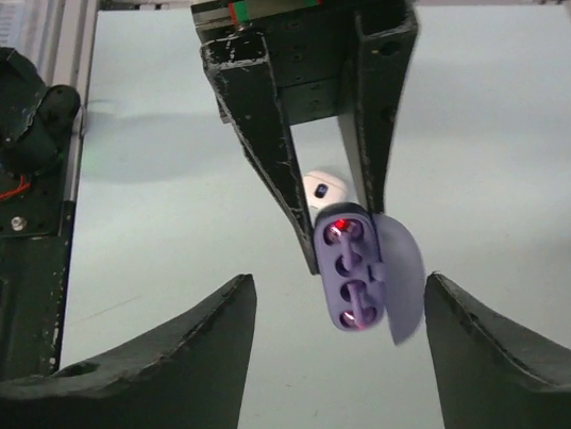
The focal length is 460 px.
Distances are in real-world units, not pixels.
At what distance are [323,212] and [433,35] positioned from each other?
56.0 centimetres

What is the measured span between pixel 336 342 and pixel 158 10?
520 mm

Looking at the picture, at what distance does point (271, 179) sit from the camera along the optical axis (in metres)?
0.195

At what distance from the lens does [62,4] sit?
67.9 centimetres

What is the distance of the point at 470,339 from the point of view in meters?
0.091

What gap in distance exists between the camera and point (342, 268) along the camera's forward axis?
0.665 ft

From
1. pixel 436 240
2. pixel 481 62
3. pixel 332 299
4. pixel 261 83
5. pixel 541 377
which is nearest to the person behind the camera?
pixel 541 377

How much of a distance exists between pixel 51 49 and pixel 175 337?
660mm

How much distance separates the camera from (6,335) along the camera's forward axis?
1.569ft

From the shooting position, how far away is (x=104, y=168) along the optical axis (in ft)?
1.849

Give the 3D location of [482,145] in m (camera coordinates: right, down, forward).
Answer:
(0.257, -0.091, 0.573)

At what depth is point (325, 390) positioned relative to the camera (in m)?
0.448

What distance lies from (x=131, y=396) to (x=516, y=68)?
709 millimetres

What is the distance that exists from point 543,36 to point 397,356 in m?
0.539

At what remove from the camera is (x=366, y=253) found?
197 millimetres

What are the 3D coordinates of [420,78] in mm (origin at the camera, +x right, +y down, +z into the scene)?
(188, -189, 622)

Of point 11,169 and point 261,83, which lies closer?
point 261,83

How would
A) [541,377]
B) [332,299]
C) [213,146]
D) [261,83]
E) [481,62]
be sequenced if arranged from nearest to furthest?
[541,377]
[261,83]
[332,299]
[213,146]
[481,62]

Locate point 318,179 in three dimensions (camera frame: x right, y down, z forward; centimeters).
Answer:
(3.9, -4.0, 52.7)

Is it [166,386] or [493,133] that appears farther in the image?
[493,133]

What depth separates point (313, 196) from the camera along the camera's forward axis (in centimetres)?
51.9

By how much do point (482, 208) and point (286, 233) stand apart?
0.239 metres

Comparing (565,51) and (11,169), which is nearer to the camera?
(11,169)
